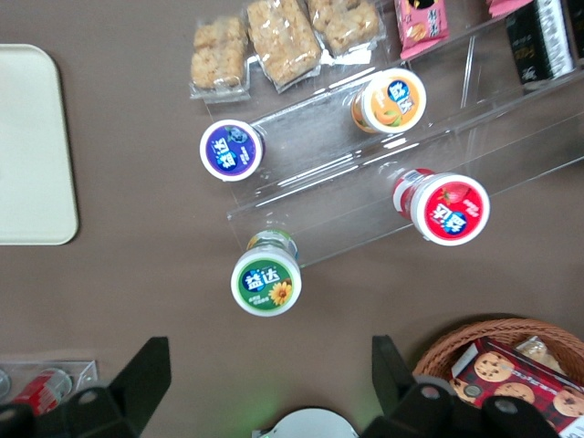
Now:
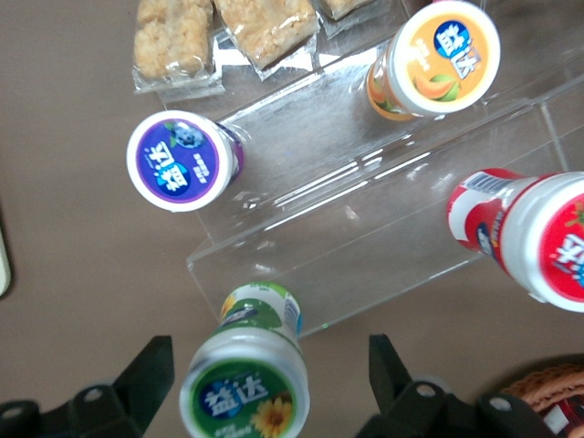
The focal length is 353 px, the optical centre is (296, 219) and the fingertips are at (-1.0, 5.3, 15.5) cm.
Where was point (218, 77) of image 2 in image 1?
[247, 89]
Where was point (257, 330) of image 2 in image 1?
[274, 247]
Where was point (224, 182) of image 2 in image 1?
[257, 165]
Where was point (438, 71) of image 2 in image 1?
[389, 108]
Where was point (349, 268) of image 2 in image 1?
[330, 225]
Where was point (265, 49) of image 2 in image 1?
[284, 74]
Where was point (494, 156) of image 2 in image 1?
[424, 161]
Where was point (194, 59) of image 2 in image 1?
[234, 78]
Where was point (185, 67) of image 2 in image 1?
[227, 82]
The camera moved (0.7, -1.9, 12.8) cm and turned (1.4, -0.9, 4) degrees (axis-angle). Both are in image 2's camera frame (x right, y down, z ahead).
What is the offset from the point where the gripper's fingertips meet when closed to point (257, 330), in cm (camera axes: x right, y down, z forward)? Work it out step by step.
In image 1: (274, 247)
Lens distortion: small
With the camera's turn undone = (274, 247) rotated by (-1.4, 0.9, -4) degrees = (282, 257)
Parallax in y = 257 - 330 = -73 px
Pixels from centre = 257 - 219 = 38 px
Depth = (focal length × move down - pixels from centre × move ahead) / parallax = (353 × (-1.9) - 38 × 12.8) / (-73) = (-670.7 - 486.4) / (-73) = -1157.1 / (-73) = 15.9 cm
Right of the camera = (x - centre x) × depth / focal length = (257 - 296) × 15.9 / 353 = -1.8 cm
Down from the camera = (y - centre y) × depth / focal length = (330 - 219) × 15.9 / 353 = 5.0 cm
From the fingertips = (right, down, depth) - fingertips = (-1.8, 5.0, 15.9) - (-1.0, 5.3, 15.5) = (-0.8, -0.3, 0.4) cm
Would the fingertips close on that exact spot? yes
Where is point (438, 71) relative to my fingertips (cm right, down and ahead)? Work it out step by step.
In image 1: (389, 108)
Lens distortion: small
With the camera's turn undone = (389, 108) rotated by (-1.4, 0.9, -4) degrees = (387, 111)
Parallax in x = 387 - 438 = -51 px
Pixels from centre = 387 - 296 = 91 px
Depth = (focal length × move right - pixels from centre × move ahead) / parallax = (353 × 0.7 - 91 × 12.8) / (-51) = (247.1 - 1164.8) / (-51) = -917.7 / (-51) = 18.0 cm
Right of the camera = (x - centre x) × depth / focal length = (438 - 296) × 18.0 / 353 = 7.2 cm
Down from the camera = (y - centre y) × depth / focal length = (71 - 219) × 18.0 / 353 = -7.5 cm
From the fingertips = (right, down, depth) - fingertips = (7.2, -7.5, 18.0) - (-1.0, 5.3, 15.5) = (8.2, -12.8, 2.5) cm
Would the fingertips close on that exact spot? no
